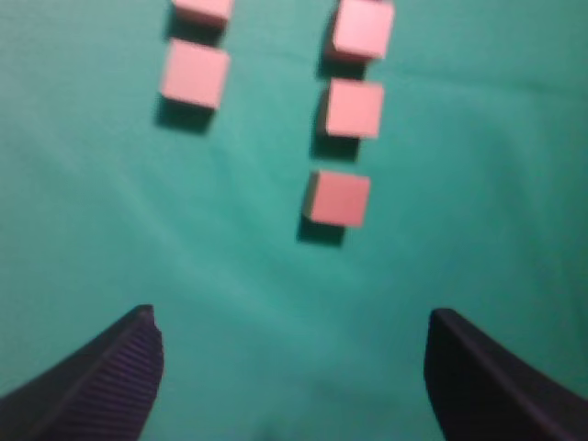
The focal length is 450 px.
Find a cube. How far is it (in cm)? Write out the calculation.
Location: (335, 201)
Opposite edges: (307, 194), (366, 204)
Span in pixels = sqrt((366 - 307)**2 + (204 - 194)**2) = 60 px
Actual span ~ 3.7 cm
Depth = focal length * actual span / span in pixels = 450 * 3.7 / 60 = 27.8 cm
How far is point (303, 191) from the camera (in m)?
0.28
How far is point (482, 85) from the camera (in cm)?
29.4
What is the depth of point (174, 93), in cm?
23.6
